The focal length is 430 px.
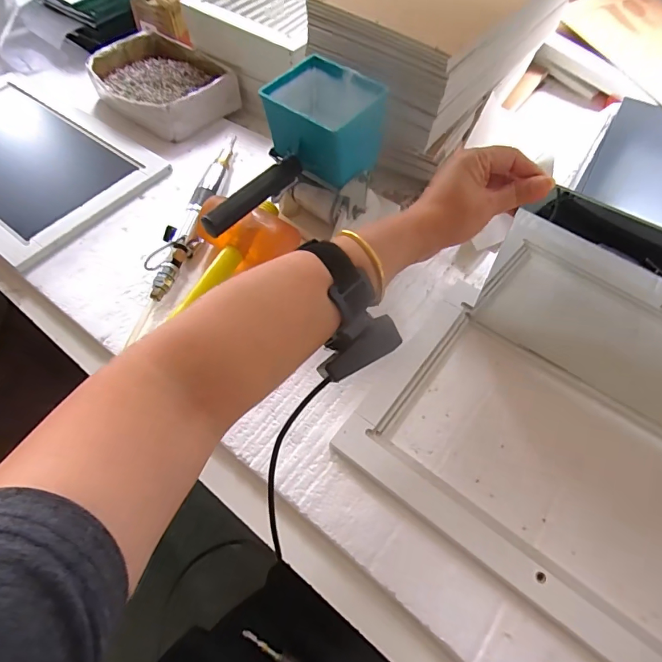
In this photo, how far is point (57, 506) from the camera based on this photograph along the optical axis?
0.557 feet

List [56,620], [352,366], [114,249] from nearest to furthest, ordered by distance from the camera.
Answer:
[56,620] < [352,366] < [114,249]

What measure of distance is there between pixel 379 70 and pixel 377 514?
49.0 centimetres

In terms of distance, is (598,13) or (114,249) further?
(598,13)

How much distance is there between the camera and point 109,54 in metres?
0.739

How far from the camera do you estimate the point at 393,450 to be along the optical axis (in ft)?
1.392

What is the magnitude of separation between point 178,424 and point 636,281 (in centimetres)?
64.7

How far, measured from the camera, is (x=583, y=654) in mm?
348

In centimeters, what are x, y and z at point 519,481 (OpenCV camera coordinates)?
(18.3, 14.7, 42.1)

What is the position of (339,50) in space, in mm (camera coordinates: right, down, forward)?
(11, -340, 524)

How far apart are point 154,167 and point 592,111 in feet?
2.453

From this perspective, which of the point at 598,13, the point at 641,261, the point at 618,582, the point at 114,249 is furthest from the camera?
the point at 598,13

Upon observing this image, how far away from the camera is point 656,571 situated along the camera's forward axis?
377 mm

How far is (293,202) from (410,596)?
47.2cm

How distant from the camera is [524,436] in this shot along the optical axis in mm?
440

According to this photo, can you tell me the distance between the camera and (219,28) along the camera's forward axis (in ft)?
2.252

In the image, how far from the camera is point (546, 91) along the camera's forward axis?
81.9 centimetres

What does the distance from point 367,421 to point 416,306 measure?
16.7 centimetres

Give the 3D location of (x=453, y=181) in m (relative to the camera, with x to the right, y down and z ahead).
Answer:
(0.099, -0.121, 0.351)

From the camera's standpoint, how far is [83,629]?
0.152m

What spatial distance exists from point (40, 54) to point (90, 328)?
70.5cm

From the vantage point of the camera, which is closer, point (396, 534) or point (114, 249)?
point (396, 534)

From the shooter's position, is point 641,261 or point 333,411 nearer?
point 333,411
